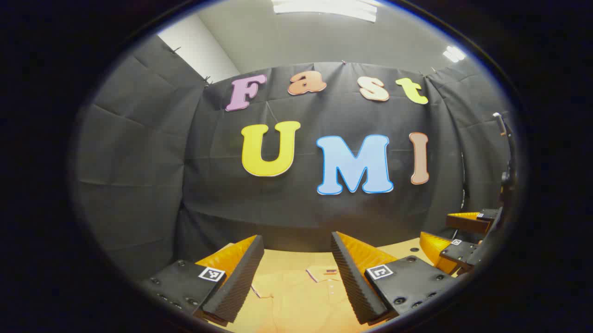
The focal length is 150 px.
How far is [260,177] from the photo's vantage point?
0.834m

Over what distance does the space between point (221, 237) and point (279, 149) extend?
2.576ft

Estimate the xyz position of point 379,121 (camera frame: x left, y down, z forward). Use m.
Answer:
(-0.501, -0.328, 0.753)

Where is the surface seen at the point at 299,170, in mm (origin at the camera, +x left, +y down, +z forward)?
(-15, 6, 802)

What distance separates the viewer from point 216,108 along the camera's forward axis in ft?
3.330

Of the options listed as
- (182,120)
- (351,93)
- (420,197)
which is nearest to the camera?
(420,197)

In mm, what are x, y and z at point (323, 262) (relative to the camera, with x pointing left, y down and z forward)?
(-136, 530, 591)

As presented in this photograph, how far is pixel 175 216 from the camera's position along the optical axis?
2.789ft

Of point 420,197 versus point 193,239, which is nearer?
point 420,197

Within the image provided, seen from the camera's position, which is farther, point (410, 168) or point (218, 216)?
point (218, 216)

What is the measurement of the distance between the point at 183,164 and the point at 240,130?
661 millimetres

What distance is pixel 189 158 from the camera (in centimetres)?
97.2

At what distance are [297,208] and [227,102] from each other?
1065 mm

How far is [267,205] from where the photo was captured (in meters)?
0.804

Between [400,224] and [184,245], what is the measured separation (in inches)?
64.09

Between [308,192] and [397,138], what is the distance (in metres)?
0.641

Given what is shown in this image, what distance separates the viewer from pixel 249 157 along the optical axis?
867 millimetres

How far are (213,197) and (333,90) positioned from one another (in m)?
1.149

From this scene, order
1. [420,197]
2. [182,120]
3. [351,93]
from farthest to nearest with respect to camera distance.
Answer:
[182,120]
[351,93]
[420,197]

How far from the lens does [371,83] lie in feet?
2.654

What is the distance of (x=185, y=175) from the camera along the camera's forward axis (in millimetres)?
951

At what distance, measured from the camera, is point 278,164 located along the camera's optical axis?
834mm
